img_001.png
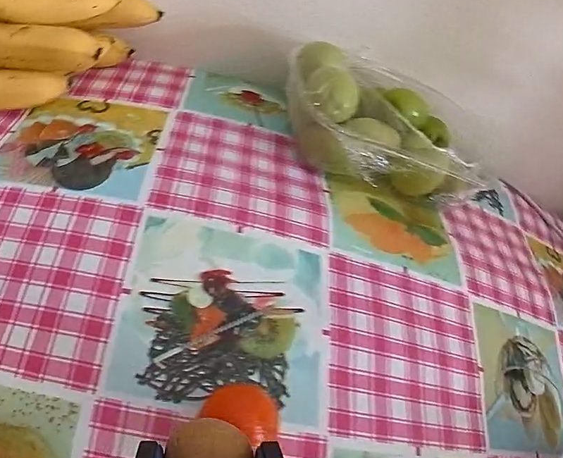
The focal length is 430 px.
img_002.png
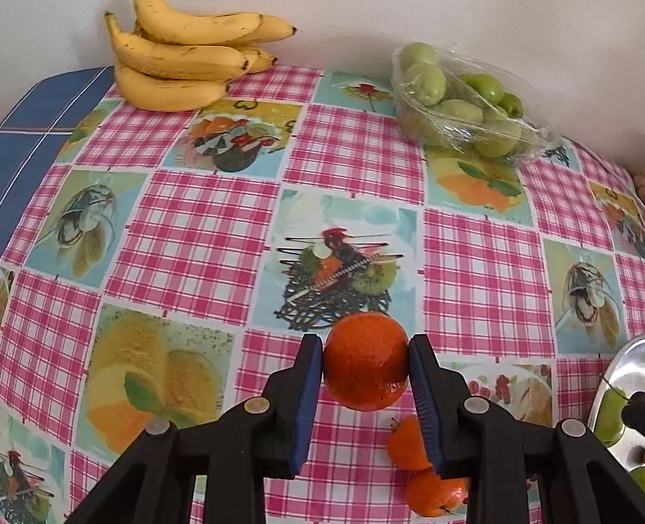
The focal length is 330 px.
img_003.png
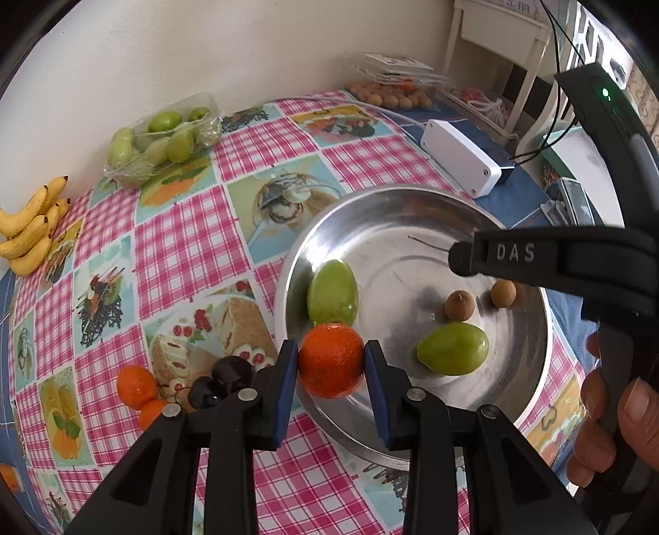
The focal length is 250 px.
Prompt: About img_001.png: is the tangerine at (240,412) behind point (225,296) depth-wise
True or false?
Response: false

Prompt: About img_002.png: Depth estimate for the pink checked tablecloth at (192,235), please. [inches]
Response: 9.9

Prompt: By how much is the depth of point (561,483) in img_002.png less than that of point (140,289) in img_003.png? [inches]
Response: 6.4

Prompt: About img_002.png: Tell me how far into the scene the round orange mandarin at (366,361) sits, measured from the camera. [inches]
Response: 4.4

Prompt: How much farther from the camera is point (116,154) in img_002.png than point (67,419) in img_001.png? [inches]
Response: 4.6

